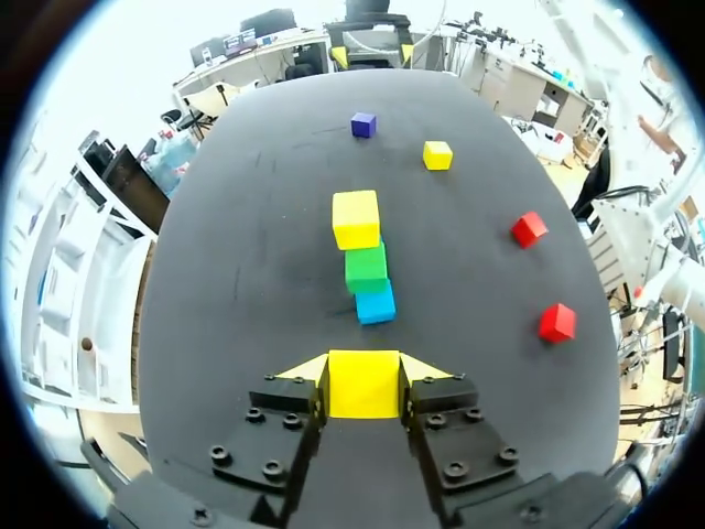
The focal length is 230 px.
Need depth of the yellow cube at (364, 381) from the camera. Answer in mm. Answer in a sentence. Relative to the camera, the yellow cube at (364, 381) sits at a depth of 94 mm.
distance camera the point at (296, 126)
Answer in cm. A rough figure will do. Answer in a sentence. Along the camera's viewing axis, the point at (296, 126) is 36 cm out.
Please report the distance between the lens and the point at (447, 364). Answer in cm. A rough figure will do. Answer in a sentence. The point at (447, 364) appears at a camera distance of 19 cm.
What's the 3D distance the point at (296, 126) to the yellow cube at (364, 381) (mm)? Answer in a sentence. Taking depth into account, the point at (296, 126) and the yellow cube at (364, 381) are 429 mm apart.
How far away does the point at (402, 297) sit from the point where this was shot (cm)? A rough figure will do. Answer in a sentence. From where the picture was taken, the point at (402, 297) is about 22 cm away.
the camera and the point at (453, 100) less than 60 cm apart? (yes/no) yes
